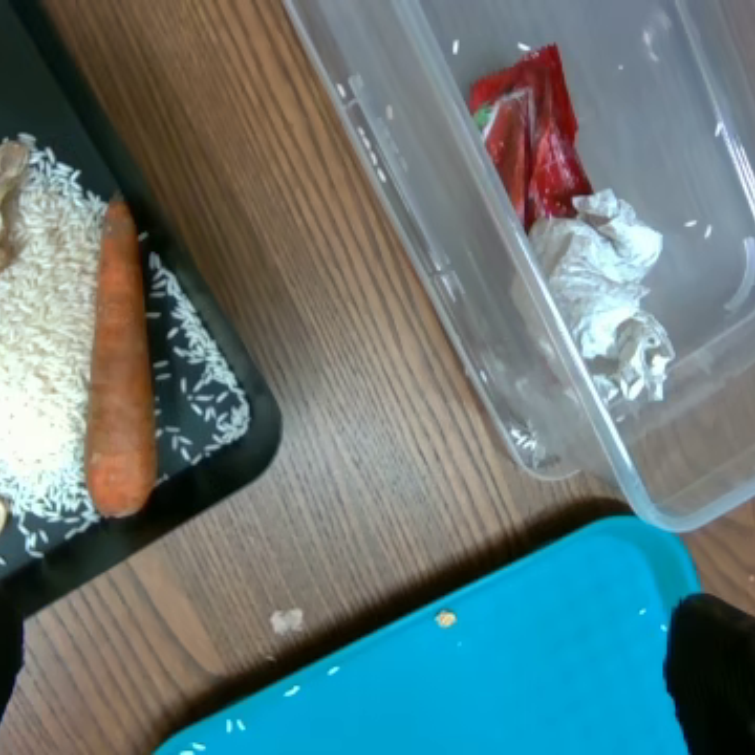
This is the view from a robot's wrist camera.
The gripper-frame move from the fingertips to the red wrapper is 7.3 cm right, 5.3 cm up and 24.3 cm forward.
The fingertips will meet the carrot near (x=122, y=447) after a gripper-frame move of 8.7 cm left, 6.7 cm down and 15.4 cm forward.
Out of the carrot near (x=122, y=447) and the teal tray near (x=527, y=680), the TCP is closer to the carrot.
